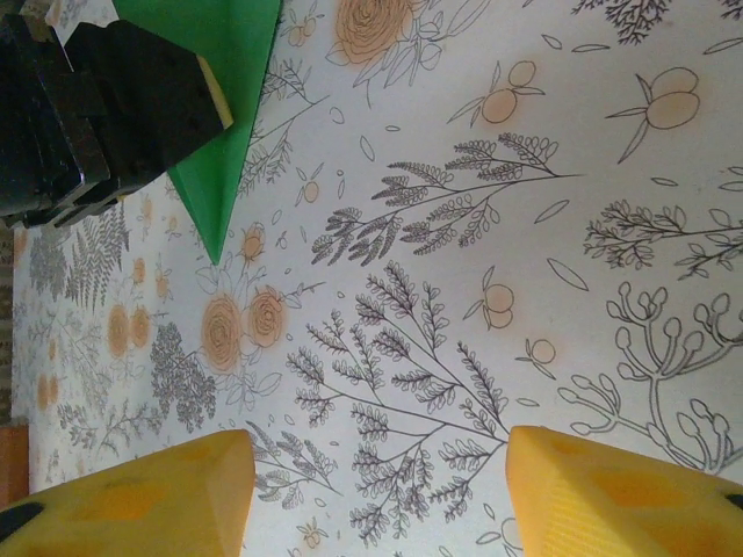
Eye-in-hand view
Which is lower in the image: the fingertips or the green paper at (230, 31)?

the fingertips

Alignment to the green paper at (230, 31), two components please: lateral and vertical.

left: 3 inches and up: 4 inches

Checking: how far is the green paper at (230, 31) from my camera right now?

approx. 9 inches

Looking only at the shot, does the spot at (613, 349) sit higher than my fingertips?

yes

